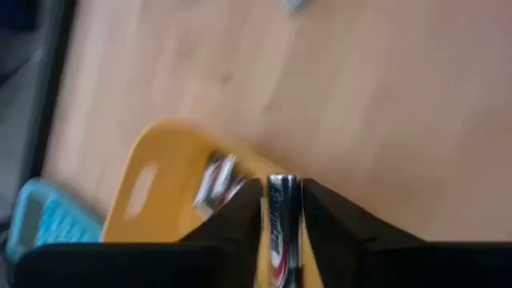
Which half of the photo, left or right, would you crop off to keep the calculator?
right
A vertical partition drawn in the image halfway between the battery at (283, 183) and the calculator splits the picture in two. Which part holds the calculator: left or right?
left
